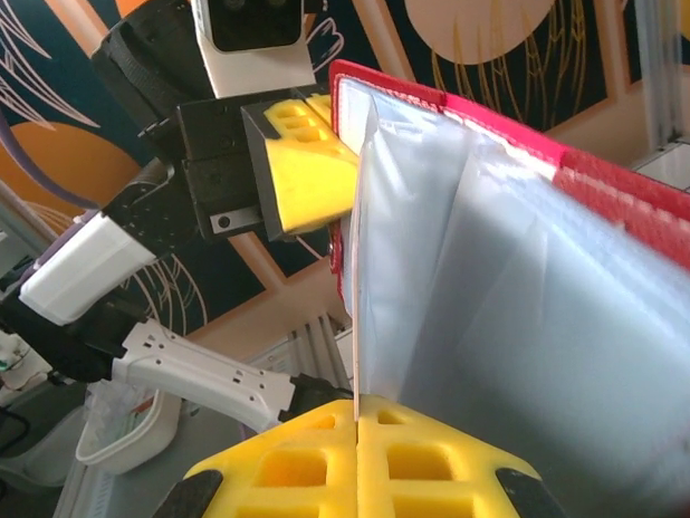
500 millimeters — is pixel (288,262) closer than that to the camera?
no
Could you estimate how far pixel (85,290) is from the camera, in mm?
395 millimeters
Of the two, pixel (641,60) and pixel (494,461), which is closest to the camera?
pixel (494,461)
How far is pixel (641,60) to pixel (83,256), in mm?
897 millimeters
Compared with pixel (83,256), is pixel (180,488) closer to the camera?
yes
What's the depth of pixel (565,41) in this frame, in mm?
714 millimeters
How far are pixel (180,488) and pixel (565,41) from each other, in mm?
851 millimeters
